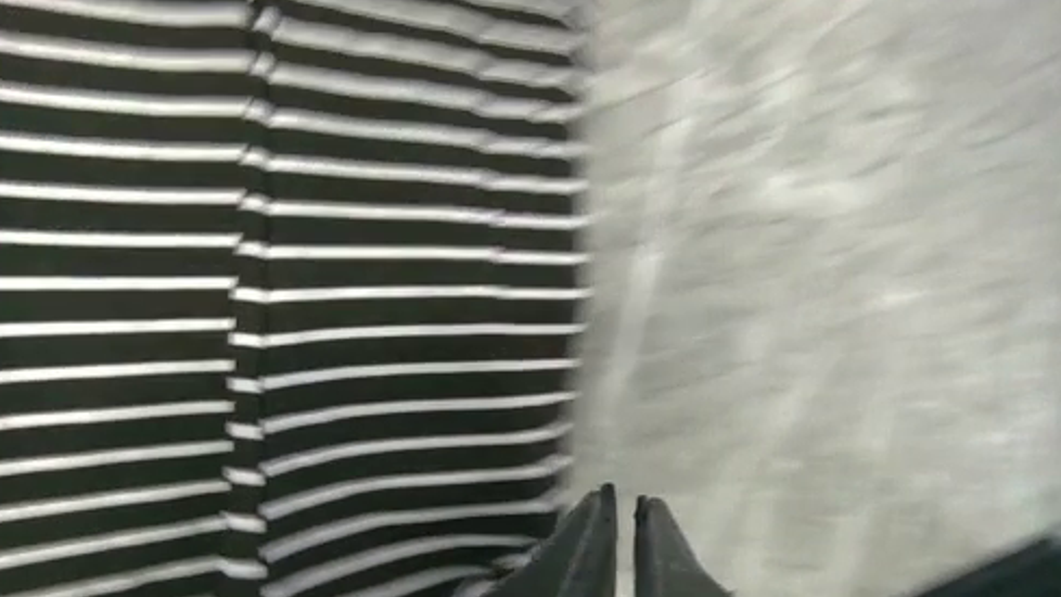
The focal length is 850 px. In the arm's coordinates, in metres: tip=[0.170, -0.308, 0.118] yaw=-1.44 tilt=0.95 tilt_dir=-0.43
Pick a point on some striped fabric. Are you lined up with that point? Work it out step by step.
Striped fabric: pixel (274, 146)
Going straight down, the gripper lands at: (438, 445)
Error right in the picture ≈ -0.036 m
Error up in the picture ≈ 0.072 m
Picture right, in the arm's axes = (cos(yaw), sin(yaw)) = (cos(-1.44), sin(-1.44)) = (0.130, -0.991)
Picture up, in the arm's axes = (-sin(yaw), cos(yaw)) = (0.991, 0.130)
Move = error right × picture right + error up × picture up = -0.036 × (0.130, -0.991) + 0.072 × (0.991, 0.130) = (0.067, 0.045) m
New position = tip + move = (0.170, -0.308) + (0.067, 0.045) = (0.237, -0.263) m
Length of the move = √(0.067² + 0.045²) = 0.081 m
Lined up (within 0.02 m)? 0.081 ≥ 0.02, so no
